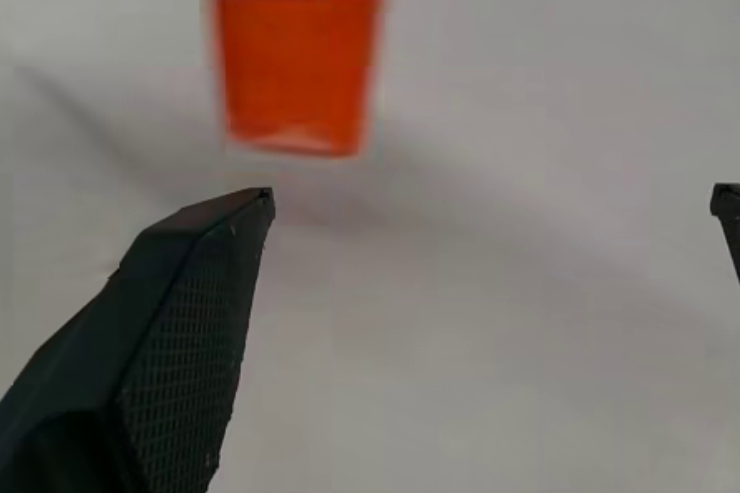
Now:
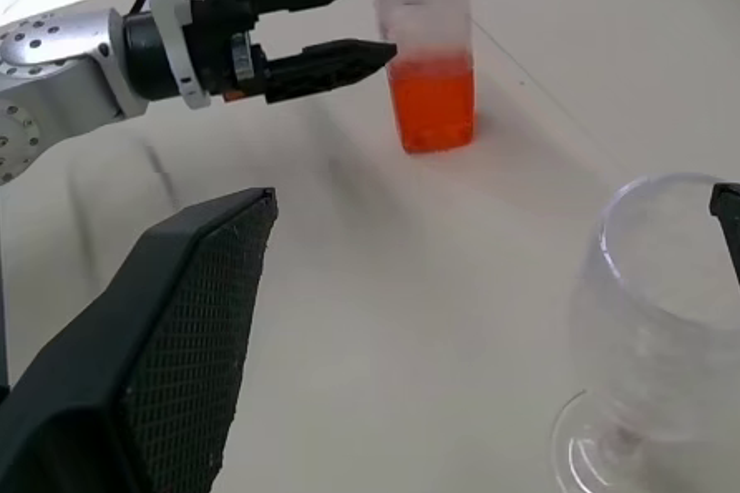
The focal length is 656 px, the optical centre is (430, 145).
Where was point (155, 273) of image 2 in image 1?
on the gripper
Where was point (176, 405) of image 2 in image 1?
on the gripper
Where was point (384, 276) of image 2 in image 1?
[62, 140]
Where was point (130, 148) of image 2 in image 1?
out of view
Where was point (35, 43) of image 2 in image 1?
out of view
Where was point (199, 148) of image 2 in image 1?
out of view
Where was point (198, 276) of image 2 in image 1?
on the gripper
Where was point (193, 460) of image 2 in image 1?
on the gripper
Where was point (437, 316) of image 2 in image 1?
[136, 170]
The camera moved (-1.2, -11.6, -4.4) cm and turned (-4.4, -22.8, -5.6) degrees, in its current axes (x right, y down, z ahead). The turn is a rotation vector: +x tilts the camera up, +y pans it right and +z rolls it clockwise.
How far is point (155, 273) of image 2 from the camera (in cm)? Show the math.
Match in image 1: it moves with the camera, so can't triangulate
Depth ≈ 7.0 cm
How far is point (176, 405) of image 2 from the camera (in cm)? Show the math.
Match in image 1: it moves with the camera, so can't triangulate
Depth ≈ 6.6 cm
